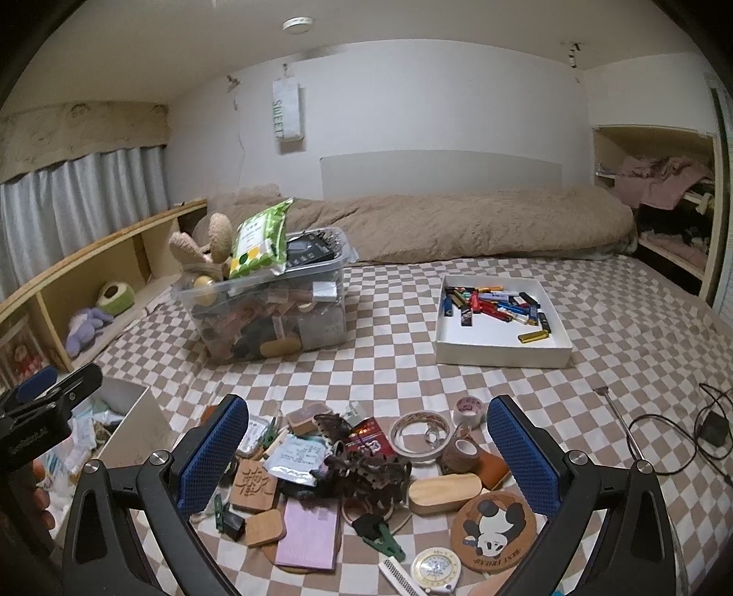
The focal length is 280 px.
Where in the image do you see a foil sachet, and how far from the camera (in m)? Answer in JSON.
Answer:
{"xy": [296, 462], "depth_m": 0.304}

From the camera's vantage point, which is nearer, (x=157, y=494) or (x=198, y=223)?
(x=157, y=494)

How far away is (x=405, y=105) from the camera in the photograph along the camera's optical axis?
977mm

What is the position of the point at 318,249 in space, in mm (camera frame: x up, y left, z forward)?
(132, 101, 550)

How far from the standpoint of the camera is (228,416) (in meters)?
0.091

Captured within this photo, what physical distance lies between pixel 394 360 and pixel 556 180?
1.280m

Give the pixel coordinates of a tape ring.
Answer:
(420, 433)

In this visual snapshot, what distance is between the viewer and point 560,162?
101.9 cm

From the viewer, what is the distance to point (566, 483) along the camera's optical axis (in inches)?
2.15

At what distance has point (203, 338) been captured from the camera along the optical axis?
1.820 ft

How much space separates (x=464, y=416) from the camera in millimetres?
372

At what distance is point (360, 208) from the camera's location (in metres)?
1.060

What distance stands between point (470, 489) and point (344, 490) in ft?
0.479

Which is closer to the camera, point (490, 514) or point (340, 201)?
point (490, 514)

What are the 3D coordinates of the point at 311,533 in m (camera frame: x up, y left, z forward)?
(-0.246, 0.064, 0.245)

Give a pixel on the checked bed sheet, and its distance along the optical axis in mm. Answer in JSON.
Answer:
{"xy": [390, 367], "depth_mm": 526}

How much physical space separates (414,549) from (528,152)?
4.854ft

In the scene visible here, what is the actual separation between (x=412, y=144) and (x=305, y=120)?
49.5 cm

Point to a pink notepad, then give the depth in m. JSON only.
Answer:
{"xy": [309, 533], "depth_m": 0.245}

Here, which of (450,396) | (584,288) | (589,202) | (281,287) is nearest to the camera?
(450,396)

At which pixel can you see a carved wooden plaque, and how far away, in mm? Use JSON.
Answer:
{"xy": [253, 485], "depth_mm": 304}

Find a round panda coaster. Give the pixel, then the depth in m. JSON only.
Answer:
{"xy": [493, 531], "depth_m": 0.218}

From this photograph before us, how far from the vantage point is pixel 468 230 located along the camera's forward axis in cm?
90.1
